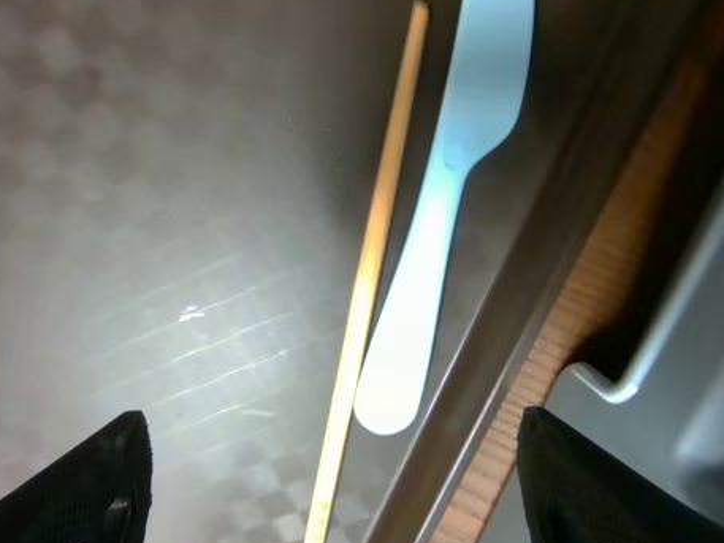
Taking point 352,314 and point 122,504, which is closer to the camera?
point 122,504

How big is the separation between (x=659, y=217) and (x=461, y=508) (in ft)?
0.402

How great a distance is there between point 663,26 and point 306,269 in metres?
0.127

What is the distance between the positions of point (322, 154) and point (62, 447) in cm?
14.8

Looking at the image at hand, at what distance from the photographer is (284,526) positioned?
0.199 meters

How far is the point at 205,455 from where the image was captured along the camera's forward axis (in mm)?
191

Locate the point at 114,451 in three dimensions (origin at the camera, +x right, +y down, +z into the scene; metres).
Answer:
(-0.041, 0.030, 0.084)

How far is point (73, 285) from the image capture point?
0.564ft

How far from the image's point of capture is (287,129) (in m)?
0.157

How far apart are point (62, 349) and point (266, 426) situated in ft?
0.257

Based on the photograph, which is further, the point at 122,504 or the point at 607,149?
the point at 607,149

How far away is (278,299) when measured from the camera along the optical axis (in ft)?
0.566

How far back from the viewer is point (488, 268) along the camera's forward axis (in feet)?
0.549

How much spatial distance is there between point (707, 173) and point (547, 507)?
12.2 centimetres

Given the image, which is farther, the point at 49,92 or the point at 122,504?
the point at 49,92

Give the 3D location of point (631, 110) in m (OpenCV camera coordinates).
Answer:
(0.080, -0.048, 0.155)

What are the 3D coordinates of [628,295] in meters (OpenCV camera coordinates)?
(0.086, 0.008, 0.169)

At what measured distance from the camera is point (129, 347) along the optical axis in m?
0.179

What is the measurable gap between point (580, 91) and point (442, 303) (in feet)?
0.251

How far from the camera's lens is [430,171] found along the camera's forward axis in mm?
160

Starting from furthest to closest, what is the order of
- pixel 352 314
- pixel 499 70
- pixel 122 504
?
1. pixel 352 314
2. pixel 499 70
3. pixel 122 504

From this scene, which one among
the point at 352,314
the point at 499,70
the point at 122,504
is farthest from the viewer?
the point at 352,314

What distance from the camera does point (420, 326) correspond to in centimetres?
17.3
